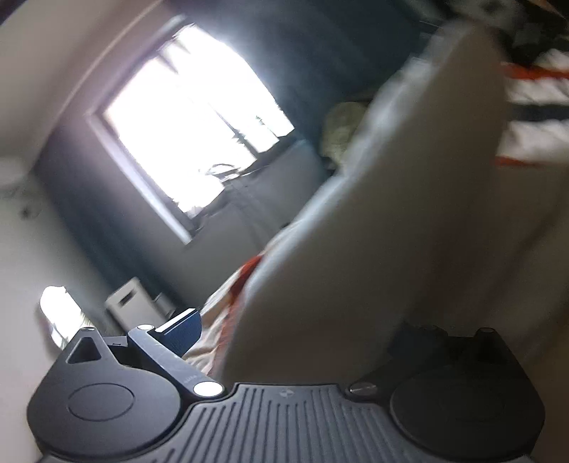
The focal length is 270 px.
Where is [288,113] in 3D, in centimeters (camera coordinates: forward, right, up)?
(138.1, 0.7, 77.8)

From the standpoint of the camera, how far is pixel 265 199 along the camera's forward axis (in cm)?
159.3

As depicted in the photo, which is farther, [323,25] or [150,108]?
[150,108]

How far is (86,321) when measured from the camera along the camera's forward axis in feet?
4.40

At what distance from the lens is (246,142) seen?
167.1 centimetres

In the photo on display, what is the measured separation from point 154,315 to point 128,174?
1.03m

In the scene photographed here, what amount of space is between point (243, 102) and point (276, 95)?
34.2 centimetres

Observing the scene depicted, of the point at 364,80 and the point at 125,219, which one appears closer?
the point at 364,80

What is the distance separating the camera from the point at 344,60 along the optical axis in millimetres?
1299

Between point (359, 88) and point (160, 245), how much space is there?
1.67 m

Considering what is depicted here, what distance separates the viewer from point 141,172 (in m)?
1.69

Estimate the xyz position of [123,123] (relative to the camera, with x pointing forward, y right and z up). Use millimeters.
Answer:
(1601, -1277, 982)

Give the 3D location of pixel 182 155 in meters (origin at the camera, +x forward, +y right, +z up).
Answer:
(1.700, -0.741, 0.669)

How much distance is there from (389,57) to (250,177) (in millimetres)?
1229

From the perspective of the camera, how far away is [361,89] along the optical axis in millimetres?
1346

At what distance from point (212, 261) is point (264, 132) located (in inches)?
36.96

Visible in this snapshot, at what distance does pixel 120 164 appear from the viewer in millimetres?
1570

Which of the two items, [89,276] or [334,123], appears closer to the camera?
[334,123]

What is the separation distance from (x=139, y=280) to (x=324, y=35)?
207.4cm

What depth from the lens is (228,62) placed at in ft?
4.87

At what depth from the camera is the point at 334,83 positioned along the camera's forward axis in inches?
52.80
